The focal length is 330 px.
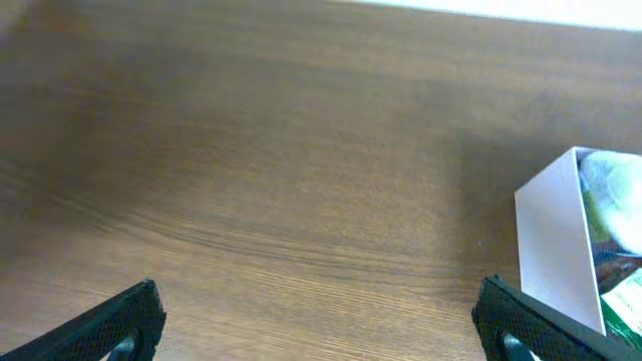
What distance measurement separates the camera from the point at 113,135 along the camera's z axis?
0.40 m

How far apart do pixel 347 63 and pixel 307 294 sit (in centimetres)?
30.7

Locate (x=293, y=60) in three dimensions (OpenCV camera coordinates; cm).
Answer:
(-4.0, -16.8, 45.2)

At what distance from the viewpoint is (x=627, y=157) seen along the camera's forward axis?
24.5cm

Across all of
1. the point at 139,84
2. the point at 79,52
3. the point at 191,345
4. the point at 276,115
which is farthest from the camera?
the point at 79,52

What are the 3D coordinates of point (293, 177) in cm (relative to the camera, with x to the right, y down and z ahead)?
(-3.2, -0.4, 36.7)

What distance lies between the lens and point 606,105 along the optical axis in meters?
0.41

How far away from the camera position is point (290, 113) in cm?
40.9

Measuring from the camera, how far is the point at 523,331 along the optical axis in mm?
74

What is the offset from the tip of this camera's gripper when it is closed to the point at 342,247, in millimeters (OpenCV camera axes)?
(22, 33, 235)

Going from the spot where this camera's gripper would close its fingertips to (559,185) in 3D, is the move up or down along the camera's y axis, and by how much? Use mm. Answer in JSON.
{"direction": "up", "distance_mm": 31}

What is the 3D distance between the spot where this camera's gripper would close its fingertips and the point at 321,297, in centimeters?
22.6

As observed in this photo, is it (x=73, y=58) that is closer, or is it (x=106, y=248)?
(x=106, y=248)

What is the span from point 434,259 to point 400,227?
45 mm

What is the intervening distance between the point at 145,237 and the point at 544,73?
20.92 inches

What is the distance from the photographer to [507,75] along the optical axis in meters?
0.43

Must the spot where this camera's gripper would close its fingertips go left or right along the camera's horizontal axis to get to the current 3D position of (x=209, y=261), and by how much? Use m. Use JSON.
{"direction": "left", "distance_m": 0.112}

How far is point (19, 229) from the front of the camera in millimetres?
346

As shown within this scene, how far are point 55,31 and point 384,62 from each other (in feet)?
1.64

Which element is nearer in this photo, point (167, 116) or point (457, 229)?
point (457, 229)

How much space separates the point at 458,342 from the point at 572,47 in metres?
0.44

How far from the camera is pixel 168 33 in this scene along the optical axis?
19.11 inches

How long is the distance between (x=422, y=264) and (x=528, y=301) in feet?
0.84

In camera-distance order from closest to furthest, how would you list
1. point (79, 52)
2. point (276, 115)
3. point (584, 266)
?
point (584, 266), point (276, 115), point (79, 52)

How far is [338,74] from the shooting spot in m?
0.44

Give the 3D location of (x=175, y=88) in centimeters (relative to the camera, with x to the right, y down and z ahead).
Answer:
(-19.7, -12.4, 43.4)

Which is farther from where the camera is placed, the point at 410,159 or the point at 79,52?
the point at 79,52
